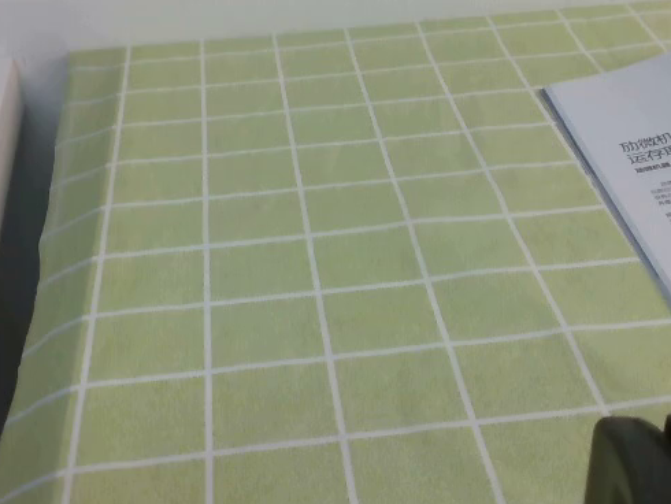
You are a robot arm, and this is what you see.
In terms of distance from the camera, does point (233, 8) exceed point (358, 345)?
Yes
In terms of distance from the camera, does point (162, 262) exceed point (369, 145)?
No
In terms of distance from the camera, does point (341, 184) exceed point (588, 51)?
No
How far does point (385, 490) lie from the point of view of this shot? Report lengths in centimetres. Roughly is fine.
28 cm
Can you measure point (162, 262) to point (588, 51)? Report lengths in centimetres. Roughly is fine.
32 cm
So how far is point (233, 8) from point (341, 184)? Report lengths in centimetres. Roughly is fine.
19 cm
